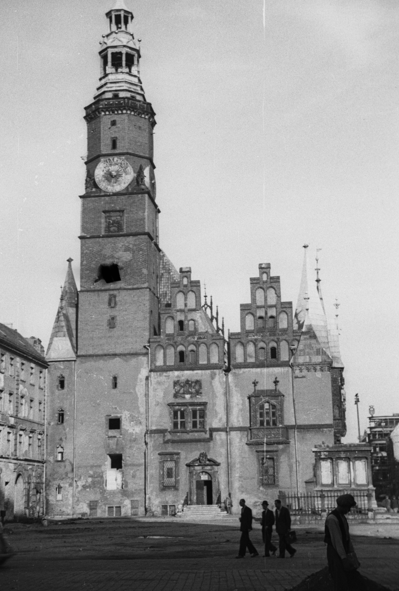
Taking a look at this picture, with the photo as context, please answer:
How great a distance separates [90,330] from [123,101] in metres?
16.6

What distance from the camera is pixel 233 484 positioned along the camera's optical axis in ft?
169

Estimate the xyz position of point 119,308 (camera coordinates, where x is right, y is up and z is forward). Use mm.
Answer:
(-5457, -897, 55023)

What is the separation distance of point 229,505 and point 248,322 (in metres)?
12.1

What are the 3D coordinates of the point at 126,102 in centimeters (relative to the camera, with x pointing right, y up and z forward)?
(-526, 1380, 5785)

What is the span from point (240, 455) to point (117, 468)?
8.16m

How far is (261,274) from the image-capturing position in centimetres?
5462

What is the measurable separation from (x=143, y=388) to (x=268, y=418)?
844cm

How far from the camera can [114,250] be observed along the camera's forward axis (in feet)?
184

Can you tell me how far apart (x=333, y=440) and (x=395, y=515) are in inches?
430

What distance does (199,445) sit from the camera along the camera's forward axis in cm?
5221

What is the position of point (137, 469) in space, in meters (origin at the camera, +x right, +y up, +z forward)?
(-3.99, -11.28, 52.22)

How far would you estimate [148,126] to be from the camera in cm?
5886

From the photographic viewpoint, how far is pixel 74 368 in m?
54.2

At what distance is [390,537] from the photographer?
2501 cm

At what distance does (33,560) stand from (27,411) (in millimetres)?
32841

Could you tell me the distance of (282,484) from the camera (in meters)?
50.8

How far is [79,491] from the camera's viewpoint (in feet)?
172
